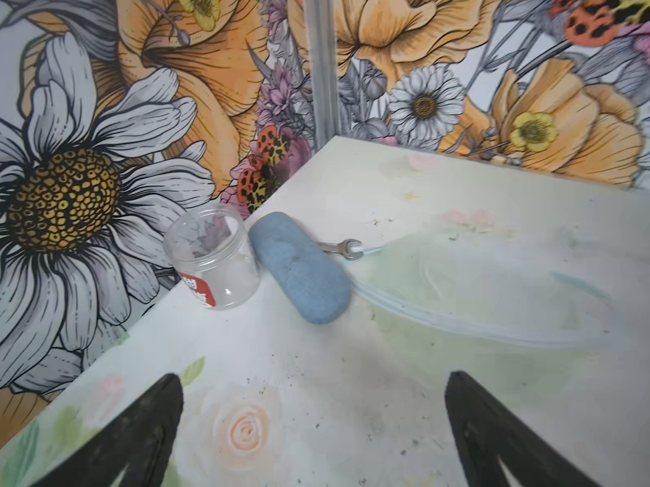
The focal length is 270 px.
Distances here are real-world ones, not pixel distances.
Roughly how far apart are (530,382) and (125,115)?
44.9 cm

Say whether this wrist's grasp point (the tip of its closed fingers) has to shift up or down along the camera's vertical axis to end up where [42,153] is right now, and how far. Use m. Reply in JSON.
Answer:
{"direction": "up", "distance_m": 0.123}

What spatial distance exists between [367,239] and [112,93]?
0.32m

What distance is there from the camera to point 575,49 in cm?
35.1

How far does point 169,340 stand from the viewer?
0.954 ft

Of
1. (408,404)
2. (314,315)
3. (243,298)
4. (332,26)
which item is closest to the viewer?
(408,404)

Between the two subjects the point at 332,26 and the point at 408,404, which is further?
the point at 332,26

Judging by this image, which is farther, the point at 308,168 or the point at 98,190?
the point at 308,168

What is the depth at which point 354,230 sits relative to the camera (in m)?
0.38

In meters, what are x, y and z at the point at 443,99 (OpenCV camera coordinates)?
(0.199, -0.229, 0.464)

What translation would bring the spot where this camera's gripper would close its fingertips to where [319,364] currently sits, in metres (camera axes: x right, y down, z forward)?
(-0.002, 0.058, 0.166)

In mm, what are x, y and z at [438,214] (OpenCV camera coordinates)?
(156, -38, 383)

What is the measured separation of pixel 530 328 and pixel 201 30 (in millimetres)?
466

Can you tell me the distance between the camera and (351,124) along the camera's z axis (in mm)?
583

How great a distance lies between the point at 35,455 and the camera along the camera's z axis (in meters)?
0.23

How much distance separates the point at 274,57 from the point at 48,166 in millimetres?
329

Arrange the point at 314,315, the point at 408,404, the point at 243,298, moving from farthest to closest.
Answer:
the point at 243,298
the point at 314,315
the point at 408,404

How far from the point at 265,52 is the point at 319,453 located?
0.47m

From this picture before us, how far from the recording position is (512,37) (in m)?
0.37

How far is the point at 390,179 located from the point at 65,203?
1.349ft

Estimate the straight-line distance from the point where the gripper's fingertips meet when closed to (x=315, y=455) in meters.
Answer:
0.16

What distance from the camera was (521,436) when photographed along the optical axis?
0.226ft

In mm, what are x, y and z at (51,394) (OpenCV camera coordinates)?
(-305, 157, 299)

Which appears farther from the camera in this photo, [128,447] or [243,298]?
[243,298]

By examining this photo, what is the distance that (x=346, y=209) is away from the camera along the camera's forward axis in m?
0.41

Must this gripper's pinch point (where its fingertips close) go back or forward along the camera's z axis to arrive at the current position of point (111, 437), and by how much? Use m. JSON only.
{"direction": "back", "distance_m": 0.028}

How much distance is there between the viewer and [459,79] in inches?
17.10
